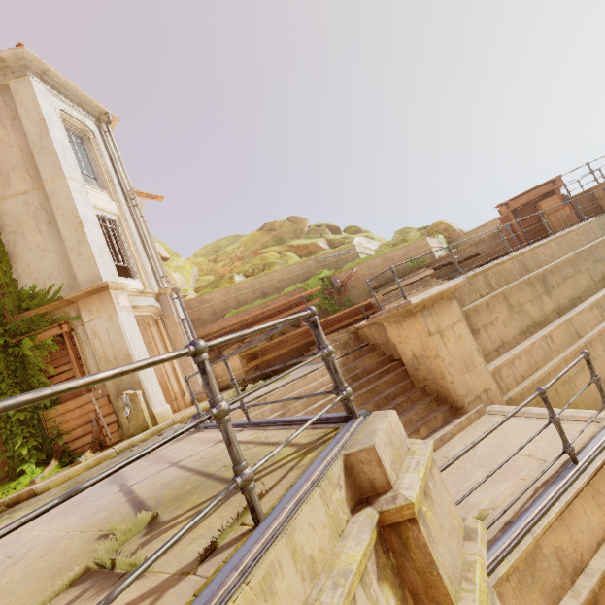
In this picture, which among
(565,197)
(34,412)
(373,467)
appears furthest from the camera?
(565,197)

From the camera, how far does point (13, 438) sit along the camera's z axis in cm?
827

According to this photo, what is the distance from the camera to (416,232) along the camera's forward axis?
21.7 m

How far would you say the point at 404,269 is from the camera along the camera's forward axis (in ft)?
51.8

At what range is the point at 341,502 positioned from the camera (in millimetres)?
1821

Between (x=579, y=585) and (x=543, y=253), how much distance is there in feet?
28.0

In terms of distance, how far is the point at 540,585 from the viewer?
3013 mm

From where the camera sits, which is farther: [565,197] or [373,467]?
[565,197]

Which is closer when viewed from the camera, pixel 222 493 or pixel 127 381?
pixel 222 493

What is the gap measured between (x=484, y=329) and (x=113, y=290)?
10501mm

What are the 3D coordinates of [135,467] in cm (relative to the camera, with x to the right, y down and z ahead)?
(-261, 258, 483)

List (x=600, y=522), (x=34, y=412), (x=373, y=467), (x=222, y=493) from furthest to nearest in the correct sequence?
(x=34, y=412)
(x=600, y=522)
(x=373, y=467)
(x=222, y=493)

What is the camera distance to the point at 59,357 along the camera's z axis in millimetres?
9284

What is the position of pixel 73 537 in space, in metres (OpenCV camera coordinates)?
(-2.02, 2.07, 2.72)

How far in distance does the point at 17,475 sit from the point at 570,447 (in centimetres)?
1171

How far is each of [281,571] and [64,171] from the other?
41.9 ft

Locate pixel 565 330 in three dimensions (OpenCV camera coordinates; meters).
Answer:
(7.01, 0.75, 8.29)

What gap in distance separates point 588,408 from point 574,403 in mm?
491

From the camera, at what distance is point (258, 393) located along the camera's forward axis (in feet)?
26.1

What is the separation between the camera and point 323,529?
64.2 inches

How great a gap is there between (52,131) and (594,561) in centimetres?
1581

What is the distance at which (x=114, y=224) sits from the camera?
39.7 feet

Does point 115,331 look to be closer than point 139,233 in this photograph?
Yes
